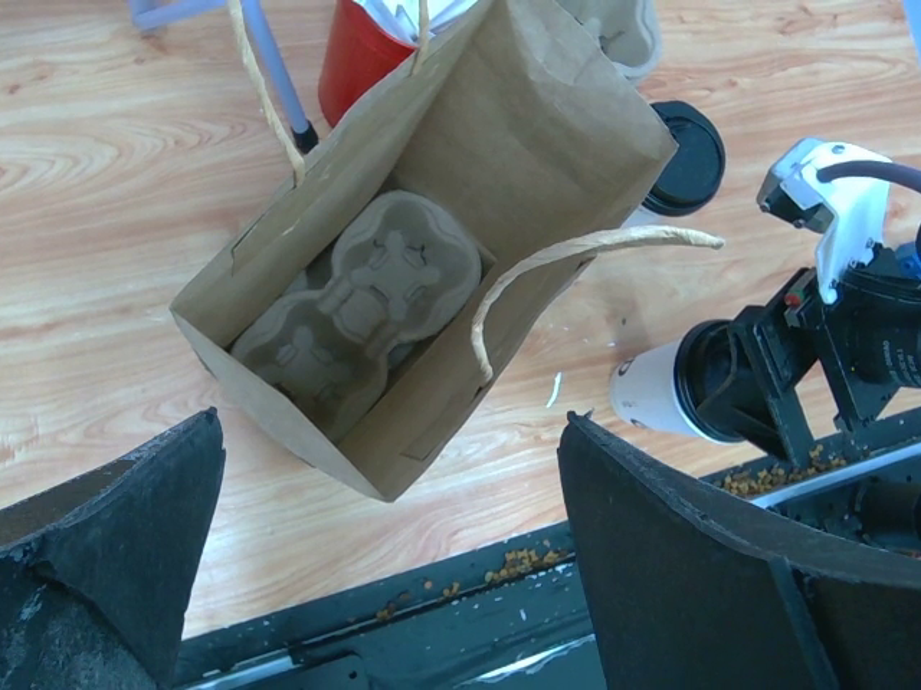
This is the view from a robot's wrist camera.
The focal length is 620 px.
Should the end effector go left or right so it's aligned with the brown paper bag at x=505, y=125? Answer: right
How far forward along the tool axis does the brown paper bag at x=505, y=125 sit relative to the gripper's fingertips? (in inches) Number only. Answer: 9.5
